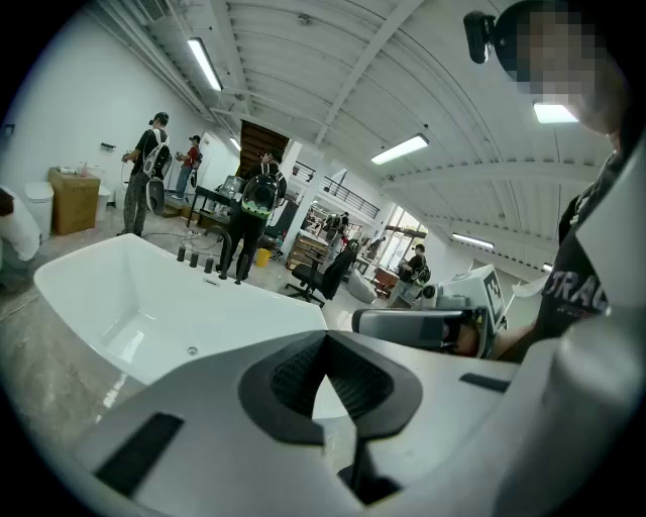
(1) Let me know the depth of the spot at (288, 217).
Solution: Depth: 3.18 metres.
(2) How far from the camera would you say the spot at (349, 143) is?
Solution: Around 2.35 metres.
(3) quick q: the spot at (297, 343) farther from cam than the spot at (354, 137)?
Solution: no
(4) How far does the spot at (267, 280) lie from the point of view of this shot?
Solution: Roughly 2.08 metres.
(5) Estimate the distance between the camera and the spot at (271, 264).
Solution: That's 2.61 metres.
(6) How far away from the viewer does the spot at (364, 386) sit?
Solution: It's 0.07 metres away.
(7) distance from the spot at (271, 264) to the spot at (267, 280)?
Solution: It's about 0.59 metres.
